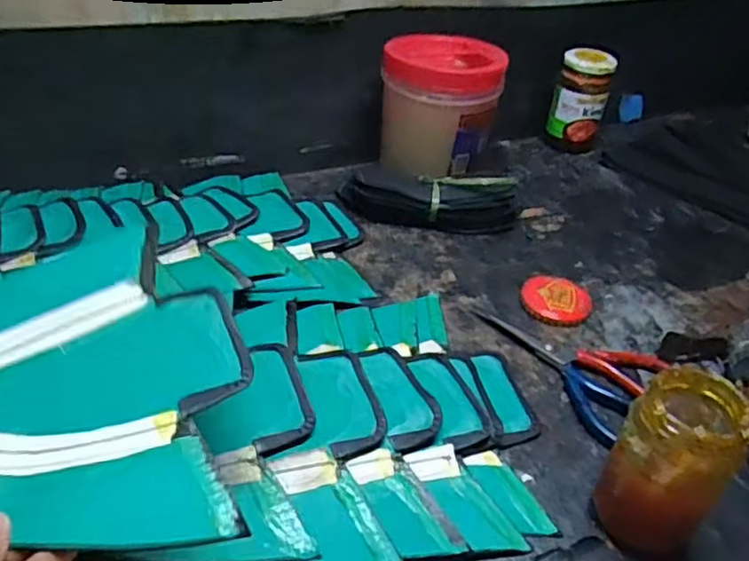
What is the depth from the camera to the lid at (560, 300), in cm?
58.2
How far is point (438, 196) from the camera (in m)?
0.637
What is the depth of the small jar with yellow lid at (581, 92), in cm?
79.9
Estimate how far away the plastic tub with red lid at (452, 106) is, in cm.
70.0
